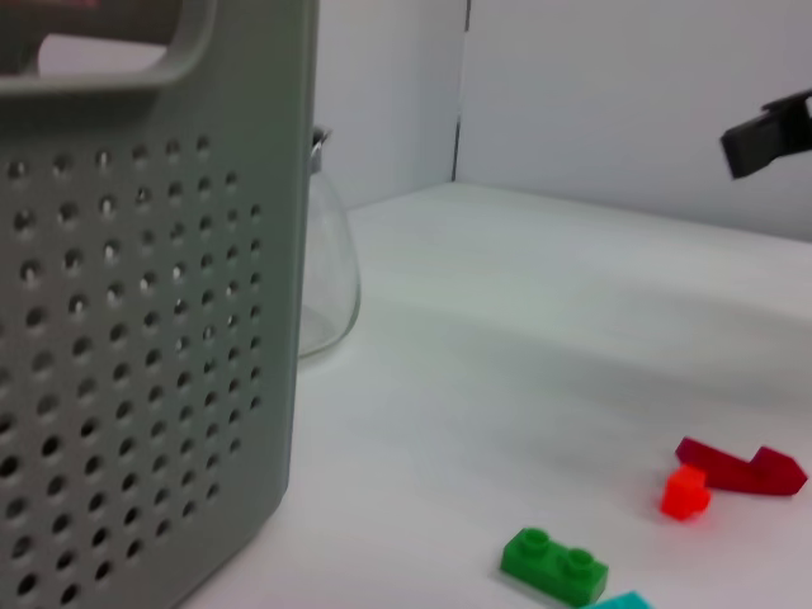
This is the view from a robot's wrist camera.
[request] Which side of the red block near 687,497 needs a block so the green block near 565,574 can't slide sideways into it, right or left, from the camera's view?
[reply] left
[request] Once the picture is given a quarter turn to the right, is the red block near 687,497 positioned higher or lower than the green block near 565,574?
[reply] lower
